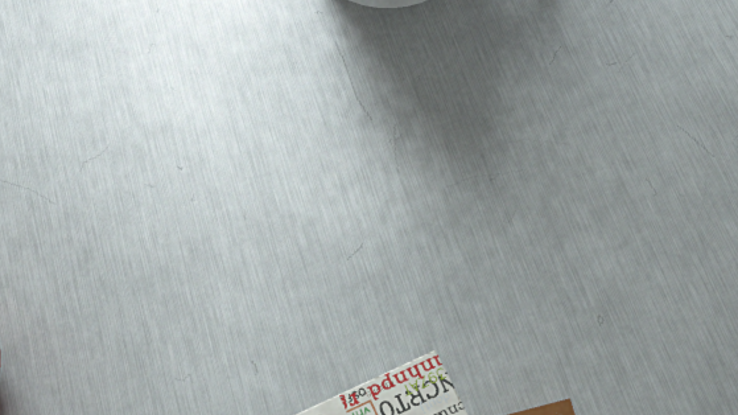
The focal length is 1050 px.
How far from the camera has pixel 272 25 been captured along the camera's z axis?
0.483 m

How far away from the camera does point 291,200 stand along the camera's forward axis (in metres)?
0.444

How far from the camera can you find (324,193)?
1.459 ft

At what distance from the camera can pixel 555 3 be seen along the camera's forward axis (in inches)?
18.88

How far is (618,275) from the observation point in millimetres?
420

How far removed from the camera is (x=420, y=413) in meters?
0.373

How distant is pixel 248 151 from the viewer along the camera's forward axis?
456 millimetres

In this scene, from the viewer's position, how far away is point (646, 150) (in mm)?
444

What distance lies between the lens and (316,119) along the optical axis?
1.510ft
